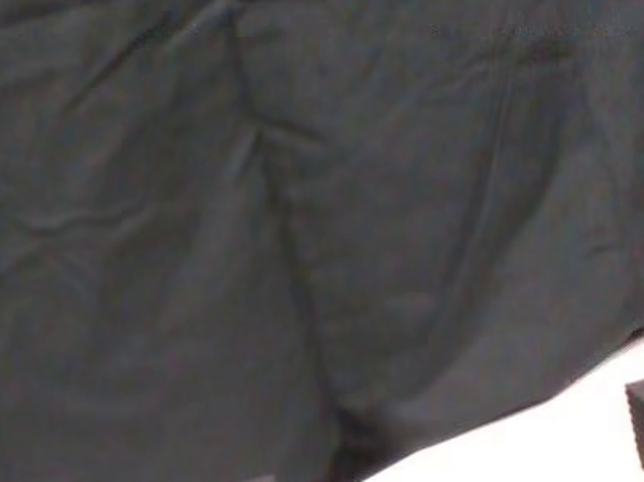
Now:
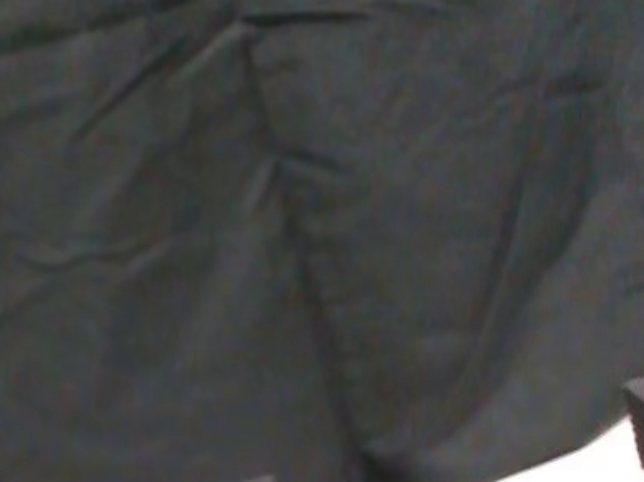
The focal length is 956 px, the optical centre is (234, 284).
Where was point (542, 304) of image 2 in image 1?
[511, 266]
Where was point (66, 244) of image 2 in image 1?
[58, 210]
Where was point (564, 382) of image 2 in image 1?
[530, 340]
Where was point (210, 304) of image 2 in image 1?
[195, 266]
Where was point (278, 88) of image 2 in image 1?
[261, 59]
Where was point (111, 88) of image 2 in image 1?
[100, 60]
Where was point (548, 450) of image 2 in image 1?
[514, 404]
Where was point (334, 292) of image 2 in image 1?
[314, 255]
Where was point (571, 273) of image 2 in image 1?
[538, 237]
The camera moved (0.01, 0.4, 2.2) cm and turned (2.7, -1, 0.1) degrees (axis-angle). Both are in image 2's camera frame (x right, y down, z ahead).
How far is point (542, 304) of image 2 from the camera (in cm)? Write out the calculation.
Match in image 1: (511, 266)
Lens distortion: small
Corrected for the turn = (511, 266) rotated by (-2.7, 1, -0.1) degrees = (529, 311)
Shift in x = 529 - 542 = -13 px
Pixels from centre = 529 - 234 = 295 px
Depth = (focal length * move right - pixels from centre * move ahead) / shift = (956 * 0.01 - 295 * 2.2) / (-13) = (9.56 - 649) / (-13) = -639.44 / (-13) = 49.2 cm
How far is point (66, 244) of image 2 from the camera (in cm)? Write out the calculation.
Match in image 1: (58, 210)
Lens distortion: small
Corrected for the turn = (58, 210) rotated by (-2.7, 1, -0.1) degrees = (76, 256)
Shift in y = 256 - 244 = 12 px
Pixels from centre = 256 - 284 = -28 px
Depth = (focal length * move down - pixels from centre * move ahead) / shift = (956 * 0.4 - (-28) * 2.2) / 12 = (382.4 - (-61.6)) / 12 = 444 / 12 = 37.0 cm
